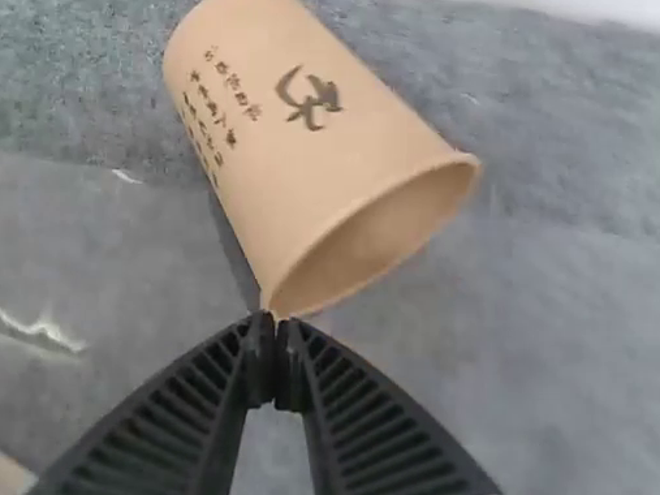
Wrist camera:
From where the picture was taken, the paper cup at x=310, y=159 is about fourteen centimetres away.
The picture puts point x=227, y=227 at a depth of twenty-one centimetres.
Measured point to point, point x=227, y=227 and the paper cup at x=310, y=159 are seven centimetres apart.
